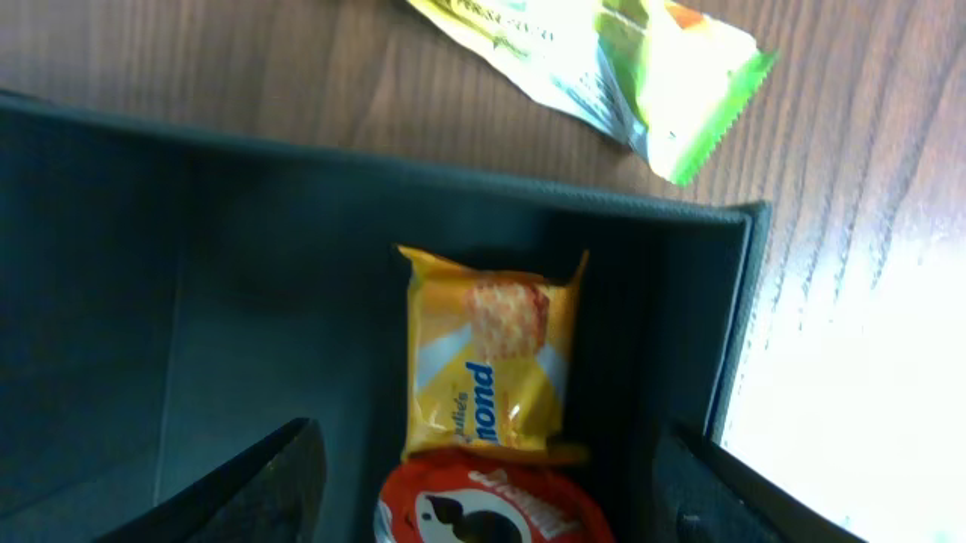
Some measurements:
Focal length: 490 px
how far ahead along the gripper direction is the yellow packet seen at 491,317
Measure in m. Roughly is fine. about 0.06m
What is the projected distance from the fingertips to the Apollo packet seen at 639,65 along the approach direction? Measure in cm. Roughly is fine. about 8cm
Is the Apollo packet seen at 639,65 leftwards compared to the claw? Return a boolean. false
